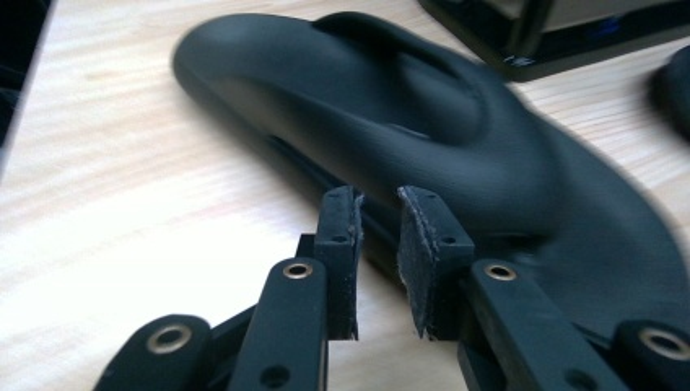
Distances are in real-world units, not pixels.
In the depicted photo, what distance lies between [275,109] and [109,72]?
0.160 meters

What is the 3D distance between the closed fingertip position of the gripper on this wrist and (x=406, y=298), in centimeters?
4.5

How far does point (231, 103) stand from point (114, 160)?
0.072 metres

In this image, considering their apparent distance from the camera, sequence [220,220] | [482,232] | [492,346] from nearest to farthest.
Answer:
[492,346] < [482,232] < [220,220]

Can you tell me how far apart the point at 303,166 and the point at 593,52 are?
20.9 centimetres

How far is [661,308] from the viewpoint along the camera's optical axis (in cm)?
10.6

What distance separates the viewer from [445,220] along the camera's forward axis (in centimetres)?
8.4

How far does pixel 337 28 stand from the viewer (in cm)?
22.0

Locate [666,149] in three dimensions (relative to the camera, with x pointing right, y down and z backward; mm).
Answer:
(171, -25, -186)

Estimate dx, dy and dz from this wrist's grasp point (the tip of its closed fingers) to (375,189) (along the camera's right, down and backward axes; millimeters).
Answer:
(1, -10, -16)

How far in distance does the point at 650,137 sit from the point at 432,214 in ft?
0.598

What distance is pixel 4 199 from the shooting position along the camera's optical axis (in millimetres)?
177

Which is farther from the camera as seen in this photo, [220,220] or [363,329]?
[220,220]

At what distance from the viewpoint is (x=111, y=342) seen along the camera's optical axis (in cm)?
13.3

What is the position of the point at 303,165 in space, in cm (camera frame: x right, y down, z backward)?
(-2.0, -1.4, -16.5)

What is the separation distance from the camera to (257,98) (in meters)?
0.174

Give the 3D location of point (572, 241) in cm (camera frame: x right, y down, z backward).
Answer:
(8.3, 1.7, -12.8)

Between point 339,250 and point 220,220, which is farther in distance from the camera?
point 220,220

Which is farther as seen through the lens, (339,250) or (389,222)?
(389,222)

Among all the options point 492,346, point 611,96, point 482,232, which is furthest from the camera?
point 611,96

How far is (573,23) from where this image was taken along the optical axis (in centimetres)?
27.0

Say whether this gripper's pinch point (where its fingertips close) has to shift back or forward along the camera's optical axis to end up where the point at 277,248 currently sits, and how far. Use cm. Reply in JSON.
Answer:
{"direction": "forward", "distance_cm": 4.2}

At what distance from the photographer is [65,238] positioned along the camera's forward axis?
16.2cm

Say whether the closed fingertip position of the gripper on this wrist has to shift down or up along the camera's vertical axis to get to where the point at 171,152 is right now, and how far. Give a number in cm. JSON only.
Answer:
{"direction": "up", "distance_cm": 3.2}

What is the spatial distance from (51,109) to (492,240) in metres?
0.266

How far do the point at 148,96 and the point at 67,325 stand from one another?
0.480ft

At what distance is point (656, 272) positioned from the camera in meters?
0.117
